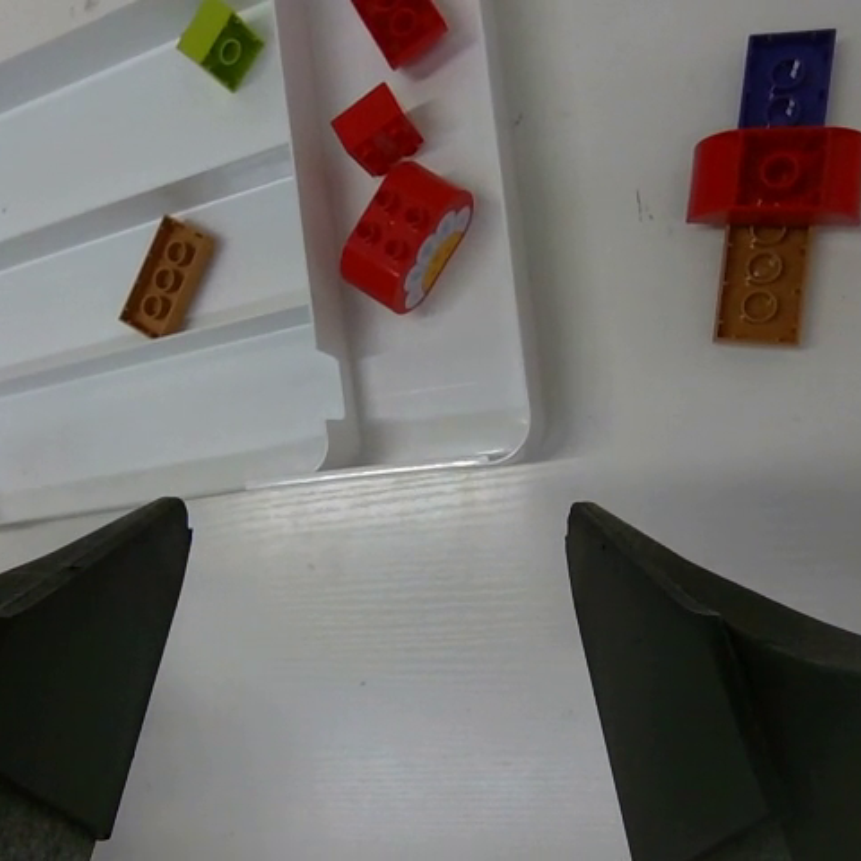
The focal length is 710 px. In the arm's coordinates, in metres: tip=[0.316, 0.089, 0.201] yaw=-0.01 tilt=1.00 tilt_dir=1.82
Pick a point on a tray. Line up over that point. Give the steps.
Tray: pixel (17, 189)
Going straight down, the gripper lands at: (543, 497)
Offset right in the picture ~ -0.321 m
Offset up in the picture ~ 0.187 m
Picture right, in the arm's axes = (cos(yaw), sin(yaw)) = (cos(-0.01), sin(-0.01)) = (1.000, -0.010)
Picture up, in the arm's axes = (-sin(yaw), cos(yaw)) = (0.010, 1.000)
Move = offset right * picture right + offset up * picture up = -0.321 * (1.000, -0.010) + 0.187 * (0.010, 1.000) = (-0.319, 0.190) m
New position = tip + move = (0.316, 0.089) + (-0.319, 0.190) = (-0.003, 0.279) m
Distance to move = sqrt((-0.319)**2 + 0.190**2) = 0.371 m
Already lined up (within 0.02 m)? 0.371 >= 0.02, so no
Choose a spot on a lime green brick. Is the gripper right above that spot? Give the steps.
Lime green brick: pixel (219, 43)
Going straight down, the gripper lands at: (543, 497)
Offset right in the picture ~ -0.154 m
Offset up in the picture ~ 0.229 m
Picture right, in the arm's axes = (cos(yaw), sin(yaw)) = (cos(-0.01), sin(-0.01)) = (1.000, -0.010)
Picture up, in the arm's axes = (-sin(yaw), cos(yaw)) = (0.010, 1.000)
Move = offset right * picture right + offset up * picture up = -0.154 * (1.000, -0.010) + 0.229 * (0.010, 1.000) = (-0.152, 0.231) m
New position = tip + move = (0.316, 0.089) + (-0.152, 0.231) = (0.164, 0.320) m
Distance to move = sqrt((-0.152)**2 + 0.231**2) = 0.277 m
Lined up (within 0.02 m)? 0.277 >= 0.02, so no
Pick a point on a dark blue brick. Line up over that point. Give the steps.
Dark blue brick: pixel (790, 63)
Going straight down, the gripper lands at: (543, 497)
Offset right in the picture ~ 0.105 m
Offset up in the picture ~ 0.176 m
Picture right, in the arm's axes = (cos(yaw), sin(yaw)) = (cos(-0.01), sin(-0.01)) = (1.000, -0.010)
Picture up, in the arm's axes = (-sin(yaw), cos(yaw)) = (0.010, 1.000)
Move = offset right * picture right + offset up * picture up = 0.105 * (1.000, -0.010) + 0.176 * (0.010, 1.000) = (0.107, 0.175) m
New position = tip + move = (0.316, 0.089) + (0.107, 0.175) = (0.423, 0.264) m
Distance to move = sqrt(0.107**2 + 0.175**2) = 0.205 m
Already lined up (within 0.02 m)? 0.205 >= 0.02, so no
